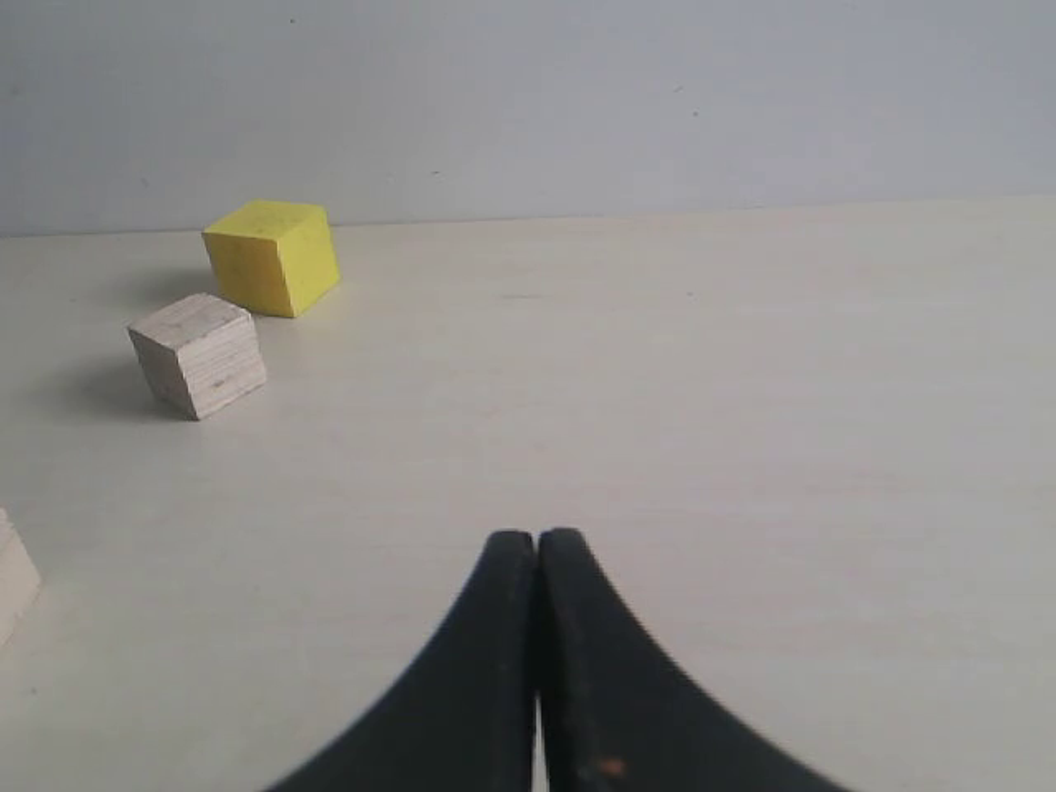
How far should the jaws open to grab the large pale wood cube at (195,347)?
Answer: 7.2 cm.
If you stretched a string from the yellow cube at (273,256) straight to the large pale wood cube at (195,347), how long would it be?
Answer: 11.0 cm.
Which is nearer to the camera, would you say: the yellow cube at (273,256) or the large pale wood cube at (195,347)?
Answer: The large pale wood cube.
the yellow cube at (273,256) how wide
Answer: 8.1 cm.
